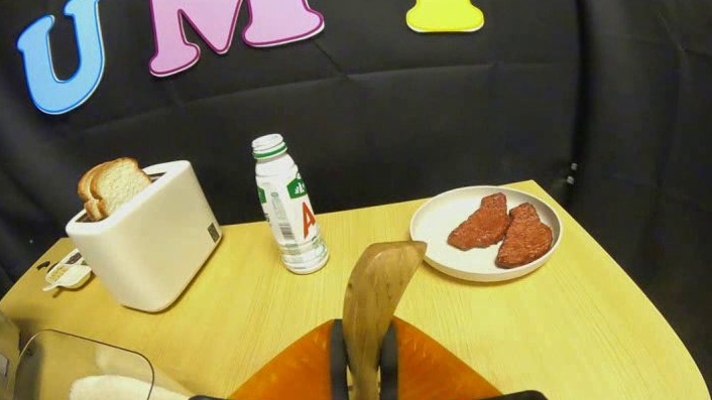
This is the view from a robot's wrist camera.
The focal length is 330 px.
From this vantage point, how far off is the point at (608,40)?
It's about 46.1 centimeters away.
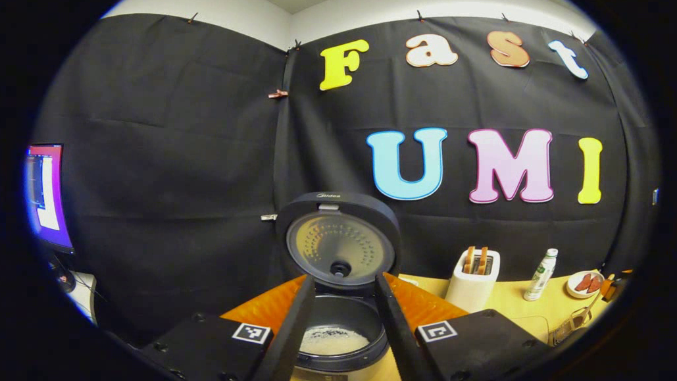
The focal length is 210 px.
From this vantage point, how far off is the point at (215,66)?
It's about 71.2 centimeters away.
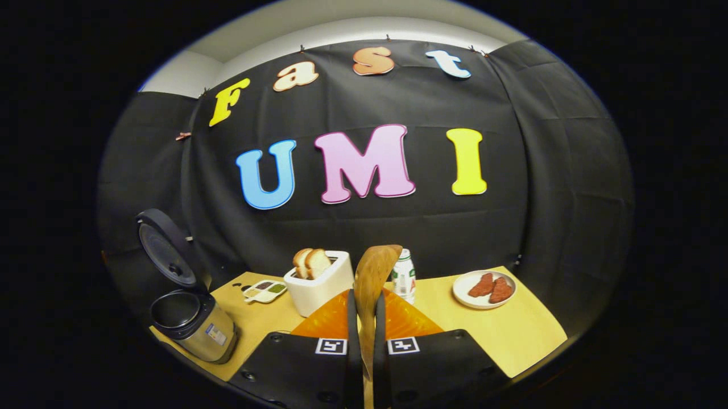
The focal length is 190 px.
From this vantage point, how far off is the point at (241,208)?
It's about 70.3 centimeters away.
